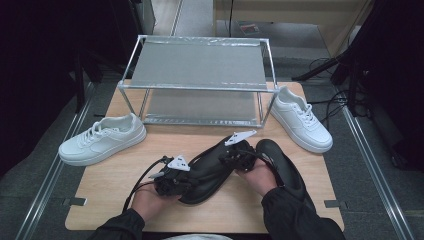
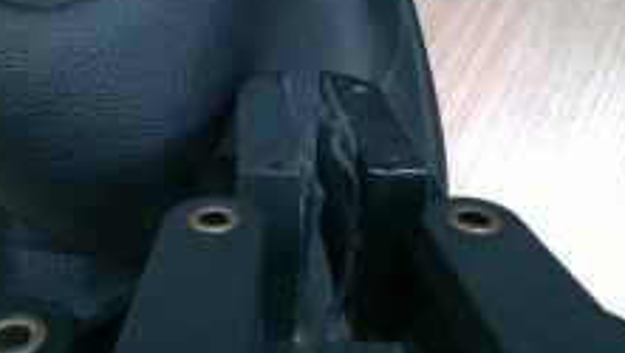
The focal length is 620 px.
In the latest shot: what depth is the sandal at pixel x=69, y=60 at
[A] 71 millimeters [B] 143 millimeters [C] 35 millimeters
[A] 71 millimeters
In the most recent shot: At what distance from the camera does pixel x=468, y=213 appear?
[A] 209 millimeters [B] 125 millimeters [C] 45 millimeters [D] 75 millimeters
[D] 75 millimeters
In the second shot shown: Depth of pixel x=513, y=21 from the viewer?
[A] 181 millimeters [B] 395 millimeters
[A] 181 millimeters
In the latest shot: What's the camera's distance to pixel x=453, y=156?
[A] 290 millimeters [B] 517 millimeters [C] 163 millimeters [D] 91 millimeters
[C] 163 millimeters
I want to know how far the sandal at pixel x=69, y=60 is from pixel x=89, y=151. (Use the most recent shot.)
12 millimeters
